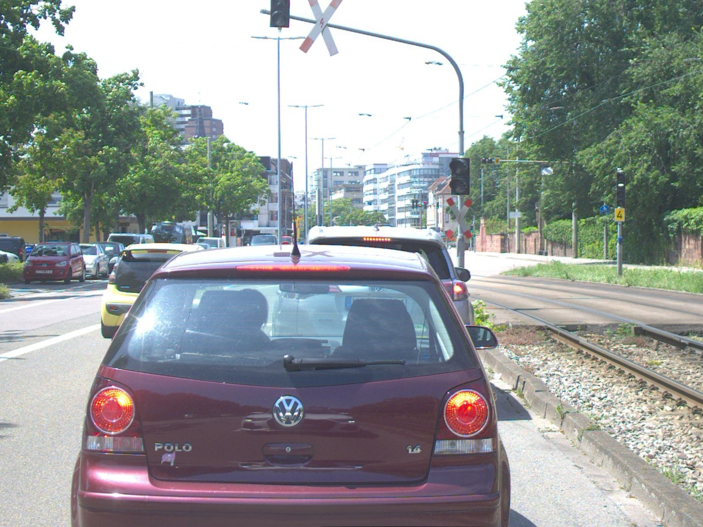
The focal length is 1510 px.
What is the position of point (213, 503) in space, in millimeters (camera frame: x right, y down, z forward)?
(-471, 811, 5132)

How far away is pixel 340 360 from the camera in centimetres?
536

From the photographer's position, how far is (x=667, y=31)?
76.9 metres

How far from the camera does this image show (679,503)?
27.0 feet

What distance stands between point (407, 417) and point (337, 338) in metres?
0.37

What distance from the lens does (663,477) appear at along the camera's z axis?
906 centimetres

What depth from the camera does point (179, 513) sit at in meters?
5.17

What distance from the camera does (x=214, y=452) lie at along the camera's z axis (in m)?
5.19

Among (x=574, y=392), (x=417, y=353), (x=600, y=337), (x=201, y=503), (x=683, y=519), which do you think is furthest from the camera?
(x=600, y=337)

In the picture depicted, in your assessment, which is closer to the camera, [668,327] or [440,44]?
[668,327]

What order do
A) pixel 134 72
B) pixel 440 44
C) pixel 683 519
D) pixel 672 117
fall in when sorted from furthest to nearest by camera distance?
pixel 134 72, pixel 672 117, pixel 440 44, pixel 683 519

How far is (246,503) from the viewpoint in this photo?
16.8ft

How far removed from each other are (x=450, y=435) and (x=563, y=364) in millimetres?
13493

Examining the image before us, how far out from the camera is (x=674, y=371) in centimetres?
1774

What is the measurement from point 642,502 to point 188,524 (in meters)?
4.50

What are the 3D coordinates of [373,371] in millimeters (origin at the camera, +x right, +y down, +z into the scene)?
(76, 375, 5235)

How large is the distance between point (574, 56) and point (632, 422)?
6024cm

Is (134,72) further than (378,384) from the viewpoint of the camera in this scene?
Yes

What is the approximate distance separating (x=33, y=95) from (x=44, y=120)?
6.08m

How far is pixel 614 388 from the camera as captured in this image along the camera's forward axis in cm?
1554

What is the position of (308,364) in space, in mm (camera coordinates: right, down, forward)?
(-159, 371, 5580)

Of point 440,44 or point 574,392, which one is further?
point 440,44

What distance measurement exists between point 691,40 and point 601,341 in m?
49.1
